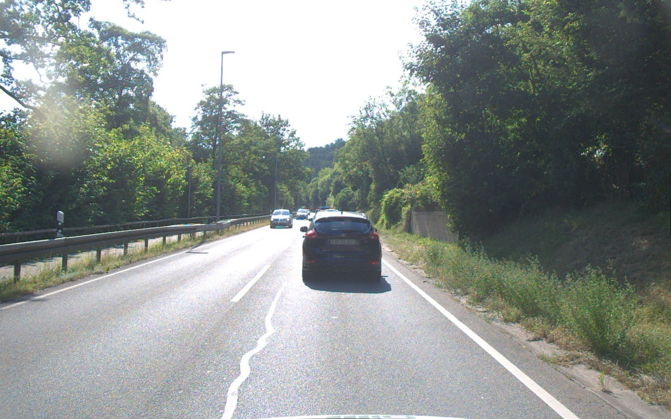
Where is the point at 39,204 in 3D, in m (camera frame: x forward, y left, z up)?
(17.61, 9.41, 0.05)

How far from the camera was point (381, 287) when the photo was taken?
1138 cm

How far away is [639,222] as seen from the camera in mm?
11235

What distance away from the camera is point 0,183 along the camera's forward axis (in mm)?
16811

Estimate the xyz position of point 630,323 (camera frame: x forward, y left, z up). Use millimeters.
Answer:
(6726, -3451, -1334)

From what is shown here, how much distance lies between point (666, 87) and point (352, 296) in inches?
255

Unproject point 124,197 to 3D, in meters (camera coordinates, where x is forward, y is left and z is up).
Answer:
(24.88, 9.56, 0.35)

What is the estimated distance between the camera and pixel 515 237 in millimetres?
15277

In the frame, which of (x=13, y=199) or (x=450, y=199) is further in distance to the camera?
(x=450, y=199)

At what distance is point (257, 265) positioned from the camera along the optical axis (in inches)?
607

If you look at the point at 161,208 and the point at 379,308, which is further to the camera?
the point at 161,208

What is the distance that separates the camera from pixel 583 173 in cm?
1606

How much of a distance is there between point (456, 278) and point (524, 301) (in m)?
3.56

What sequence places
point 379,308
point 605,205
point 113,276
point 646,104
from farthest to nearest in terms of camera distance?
point 605,205 > point 113,276 > point 646,104 > point 379,308

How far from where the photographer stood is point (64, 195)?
64.1 ft

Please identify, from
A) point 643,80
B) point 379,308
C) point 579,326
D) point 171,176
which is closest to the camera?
point 579,326

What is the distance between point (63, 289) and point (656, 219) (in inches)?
435

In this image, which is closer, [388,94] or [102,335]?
[102,335]

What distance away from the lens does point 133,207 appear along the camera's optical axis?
1022 inches

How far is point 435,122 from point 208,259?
849 centimetres

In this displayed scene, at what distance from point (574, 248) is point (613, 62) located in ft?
12.7

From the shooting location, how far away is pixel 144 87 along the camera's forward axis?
4305 cm

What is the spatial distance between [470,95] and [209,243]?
13.4 metres
